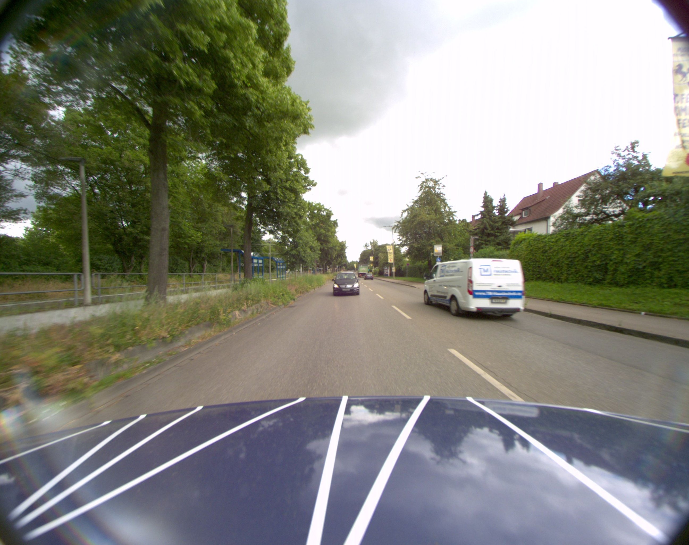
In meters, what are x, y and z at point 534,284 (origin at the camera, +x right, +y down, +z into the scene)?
(5.03, 0.24, 6.43)

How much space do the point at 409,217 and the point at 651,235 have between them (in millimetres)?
21243

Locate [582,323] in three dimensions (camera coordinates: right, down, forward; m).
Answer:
(7.02, 1.43, 7.19)

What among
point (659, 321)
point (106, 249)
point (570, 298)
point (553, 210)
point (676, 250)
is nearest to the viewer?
point (659, 321)

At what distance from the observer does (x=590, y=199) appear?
13.5 m

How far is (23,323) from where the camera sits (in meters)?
5.20

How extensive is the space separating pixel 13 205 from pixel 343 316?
18527 mm

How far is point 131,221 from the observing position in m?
20.1

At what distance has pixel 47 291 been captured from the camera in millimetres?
14740

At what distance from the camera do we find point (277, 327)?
24.7 feet

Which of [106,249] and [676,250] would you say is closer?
[676,250]

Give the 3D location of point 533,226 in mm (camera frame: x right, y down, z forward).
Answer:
(22642, -5921, 29212)

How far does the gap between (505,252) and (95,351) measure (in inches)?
1097

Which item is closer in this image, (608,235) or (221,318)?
(221,318)

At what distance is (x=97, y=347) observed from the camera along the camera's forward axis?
3.39m

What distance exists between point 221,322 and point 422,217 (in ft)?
83.4

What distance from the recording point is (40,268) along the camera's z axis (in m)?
16.0

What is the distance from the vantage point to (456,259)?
1133 inches

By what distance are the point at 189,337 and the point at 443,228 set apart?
29.9 m

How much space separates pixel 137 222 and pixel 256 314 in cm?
1989

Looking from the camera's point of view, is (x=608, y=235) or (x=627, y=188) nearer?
(x=608, y=235)

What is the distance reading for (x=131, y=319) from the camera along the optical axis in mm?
4603

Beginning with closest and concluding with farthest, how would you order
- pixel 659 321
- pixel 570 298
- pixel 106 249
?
1. pixel 659 321
2. pixel 570 298
3. pixel 106 249
